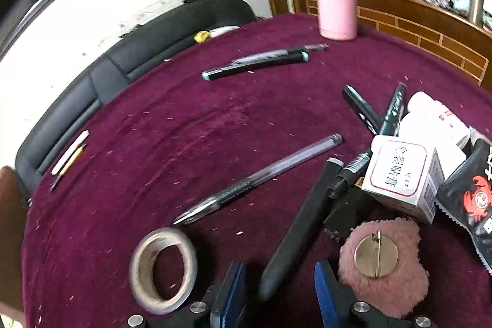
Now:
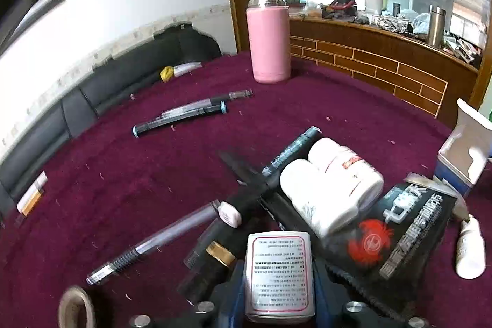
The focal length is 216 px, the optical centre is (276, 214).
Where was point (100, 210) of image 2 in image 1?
[176, 148]
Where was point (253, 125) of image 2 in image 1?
[340, 74]
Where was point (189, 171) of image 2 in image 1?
[288, 108]
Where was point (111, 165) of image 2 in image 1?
[180, 107]
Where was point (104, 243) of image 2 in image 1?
[189, 179]
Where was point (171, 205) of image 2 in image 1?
[278, 136]
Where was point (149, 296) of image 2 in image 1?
[267, 228]
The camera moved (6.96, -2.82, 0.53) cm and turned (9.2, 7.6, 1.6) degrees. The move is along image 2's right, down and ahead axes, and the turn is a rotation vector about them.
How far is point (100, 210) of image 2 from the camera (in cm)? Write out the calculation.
Same point in image 1: (176, 148)
Lens distortion: too large to triangulate
Estimated depth ~ 17.9 cm
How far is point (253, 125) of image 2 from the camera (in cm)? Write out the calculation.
Same point in image 1: (340, 74)
Lens distortion: too large to triangulate
Estimated depth ~ 23.9 cm
